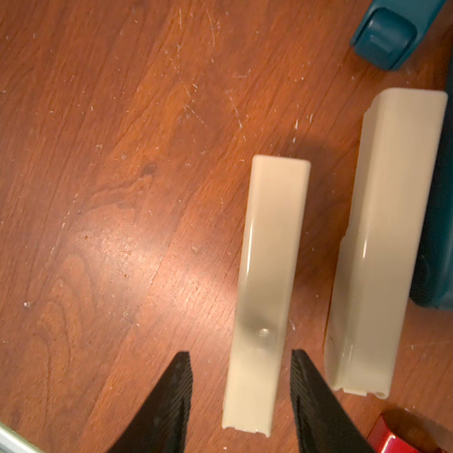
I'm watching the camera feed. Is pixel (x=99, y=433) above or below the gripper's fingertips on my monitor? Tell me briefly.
In the picture, pixel (x=99, y=433) is below the gripper's fingertips.
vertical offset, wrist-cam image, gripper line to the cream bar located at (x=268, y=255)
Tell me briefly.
24mm up relative to the gripper axis.
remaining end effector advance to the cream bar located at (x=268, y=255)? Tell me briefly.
Approx. 37mm.
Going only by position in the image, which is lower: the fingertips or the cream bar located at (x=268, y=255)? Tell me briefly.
In the image, the fingertips appear lower than the cream bar located at (x=268, y=255).
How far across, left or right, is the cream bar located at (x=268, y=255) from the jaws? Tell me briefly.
About 9mm to the right, I think.
